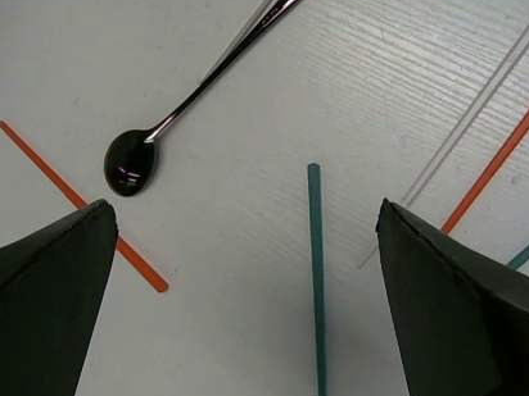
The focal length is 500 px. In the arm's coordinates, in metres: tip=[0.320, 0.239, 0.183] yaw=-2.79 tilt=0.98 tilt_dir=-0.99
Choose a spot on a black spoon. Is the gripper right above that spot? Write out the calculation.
Black spoon: at (131, 154)
Where the gripper would land: (343, 199)
Offset right in the picture ≈ -0.143 m
Offset up in the picture ≈ 0.028 m
Picture right, in the arm's axes = (cos(yaw), sin(yaw)) = (cos(-2.79), sin(-2.79)) = (-0.939, -0.344)
Picture up, in the arm's axes = (-sin(yaw), cos(yaw)) = (0.344, -0.939)
Move = offset right × picture right + offset up × picture up = -0.143 × (-0.939, -0.344) + 0.028 × (0.344, -0.939) = (0.144, 0.023) m
New position = tip + move = (0.320, 0.239) + (0.144, 0.023) = (0.464, 0.262) m
Length of the move = √(0.144² + 0.023²) = 0.146 m
Lined up (within 0.02 m)? 0.146 ≥ 0.02, so no
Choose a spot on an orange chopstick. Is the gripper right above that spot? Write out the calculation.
Orange chopstick: at (129, 254)
Where the gripper would land: (343, 199)
Offset right in the picture ≈ -0.152 m
Offset up in the picture ≈ -0.041 m
Picture right, in the arm's axes = (cos(yaw), sin(yaw)) = (cos(-2.79), sin(-2.79)) = (-0.939, -0.344)
Picture up, in the arm's axes = (-sin(yaw), cos(yaw)) = (0.344, -0.939)
Move = offset right × picture right + offset up × picture up = -0.152 × (-0.939, -0.344) + (-0.041) × (0.344, -0.939) = (0.129, 0.091) m
New position = tip + move = (0.320, 0.239) + (0.129, 0.091) = (0.449, 0.330) m
Length of the move = √(0.129² + 0.091²) = 0.158 m
Lined up (within 0.02 m)? 0.158 ≥ 0.02, so no
